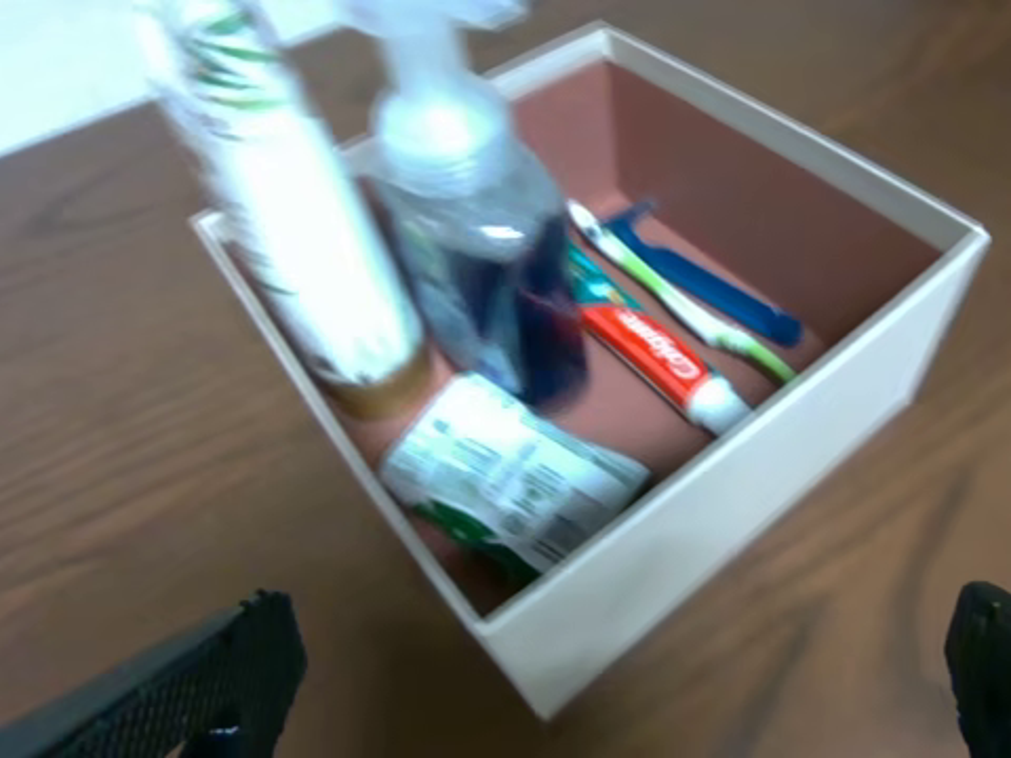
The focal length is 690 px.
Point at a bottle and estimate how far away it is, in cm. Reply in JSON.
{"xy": [468, 192], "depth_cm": 21.3}
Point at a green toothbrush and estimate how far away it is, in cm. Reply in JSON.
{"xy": [721, 335], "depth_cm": 29.6}
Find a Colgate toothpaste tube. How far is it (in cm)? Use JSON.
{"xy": [666, 361], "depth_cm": 27.8}
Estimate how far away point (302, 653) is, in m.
0.098
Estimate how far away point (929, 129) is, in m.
0.398
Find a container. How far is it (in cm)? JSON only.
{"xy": [793, 217], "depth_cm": 27.4}
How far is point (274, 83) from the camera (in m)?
0.176
